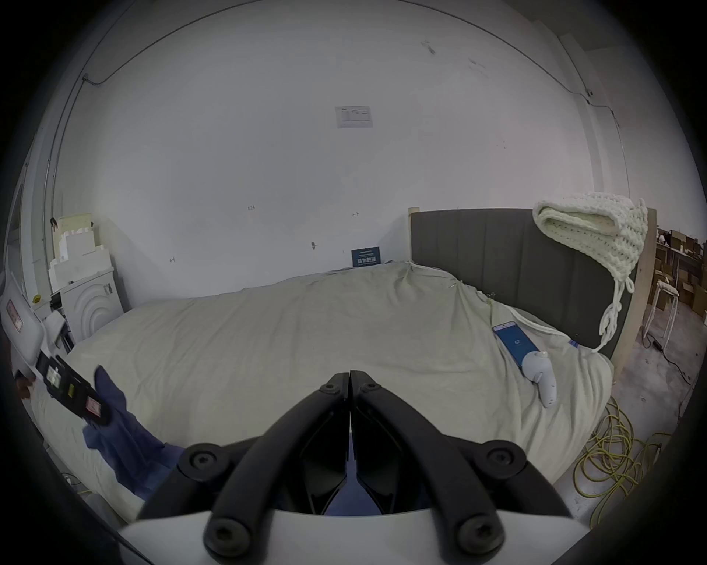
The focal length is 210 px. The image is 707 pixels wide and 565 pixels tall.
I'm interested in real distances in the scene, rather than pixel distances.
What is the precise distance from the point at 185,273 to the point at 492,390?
159.1 cm

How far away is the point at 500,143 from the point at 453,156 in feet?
1.971

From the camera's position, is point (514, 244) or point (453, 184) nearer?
point (514, 244)

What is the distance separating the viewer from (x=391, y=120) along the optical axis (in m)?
1.067

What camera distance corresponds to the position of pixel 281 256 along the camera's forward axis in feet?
3.905

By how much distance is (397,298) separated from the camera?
0.713 m

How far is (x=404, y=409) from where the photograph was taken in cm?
6.8

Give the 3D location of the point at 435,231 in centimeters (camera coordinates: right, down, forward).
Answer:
(37.9, -24.0, 91.0)

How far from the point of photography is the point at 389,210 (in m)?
1.233

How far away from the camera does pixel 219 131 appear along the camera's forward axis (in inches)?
35.08

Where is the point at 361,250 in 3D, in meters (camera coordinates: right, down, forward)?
(0.043, -0.201, 1.271)

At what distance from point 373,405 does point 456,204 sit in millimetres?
1539

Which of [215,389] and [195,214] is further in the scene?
[195,214]

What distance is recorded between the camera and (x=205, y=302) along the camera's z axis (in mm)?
924

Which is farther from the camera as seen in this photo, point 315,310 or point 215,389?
point 315,310

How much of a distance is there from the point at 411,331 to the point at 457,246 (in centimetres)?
43.9

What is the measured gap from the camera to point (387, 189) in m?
1.196

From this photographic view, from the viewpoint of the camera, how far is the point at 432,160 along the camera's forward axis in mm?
1185

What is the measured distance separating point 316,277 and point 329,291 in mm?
274

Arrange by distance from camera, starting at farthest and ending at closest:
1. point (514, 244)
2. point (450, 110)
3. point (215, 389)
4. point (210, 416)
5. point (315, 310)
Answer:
point (450, 110), point (315, 310), point (514, 244), point (215, 389), point (210, 416)

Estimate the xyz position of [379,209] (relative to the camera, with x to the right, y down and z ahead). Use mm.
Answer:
(153, -450, 1222)

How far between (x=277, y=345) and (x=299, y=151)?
42.50 inches

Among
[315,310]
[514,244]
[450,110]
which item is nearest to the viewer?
[514,244]
